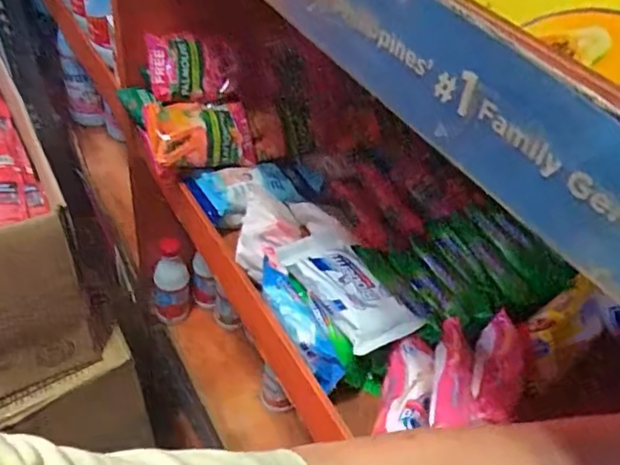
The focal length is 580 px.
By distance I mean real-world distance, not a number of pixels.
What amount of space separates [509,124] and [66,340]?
491mm

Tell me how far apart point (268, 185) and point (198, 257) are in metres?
0.269

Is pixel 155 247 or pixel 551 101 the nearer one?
pixel 551 101

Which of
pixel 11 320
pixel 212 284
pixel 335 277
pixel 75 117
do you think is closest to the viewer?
pixel 335 277

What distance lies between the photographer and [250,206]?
1.666 feet

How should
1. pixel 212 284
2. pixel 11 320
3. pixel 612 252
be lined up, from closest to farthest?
pixel 612 252 → pixel 11 320 → pixel 212 284

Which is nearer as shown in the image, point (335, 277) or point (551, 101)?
point (551, 101)

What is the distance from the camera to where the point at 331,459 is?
0.261 m

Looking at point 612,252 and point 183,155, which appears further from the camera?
point 183,155

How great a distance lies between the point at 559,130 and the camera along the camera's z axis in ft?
0.560

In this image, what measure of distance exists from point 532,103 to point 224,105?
0.396 metres

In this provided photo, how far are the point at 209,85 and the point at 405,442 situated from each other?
36.1 centimetres

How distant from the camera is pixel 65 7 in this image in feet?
2.588

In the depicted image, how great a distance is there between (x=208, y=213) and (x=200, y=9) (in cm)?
26.4

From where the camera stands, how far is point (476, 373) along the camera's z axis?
0.395 m

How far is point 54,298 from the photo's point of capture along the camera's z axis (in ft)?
1.670

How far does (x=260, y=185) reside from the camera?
20.16 inches

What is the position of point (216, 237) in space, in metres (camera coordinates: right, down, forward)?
(-0.080, 0.004, 0.487)

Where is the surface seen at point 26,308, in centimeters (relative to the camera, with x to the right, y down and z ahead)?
(-24.6, 6.6, 49.1)

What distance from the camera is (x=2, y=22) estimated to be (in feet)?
2.731

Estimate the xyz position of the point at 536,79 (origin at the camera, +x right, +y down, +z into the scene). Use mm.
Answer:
(66, -45, 171)

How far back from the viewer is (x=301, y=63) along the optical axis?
1.623 ft

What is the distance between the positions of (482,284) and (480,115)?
0.952ft
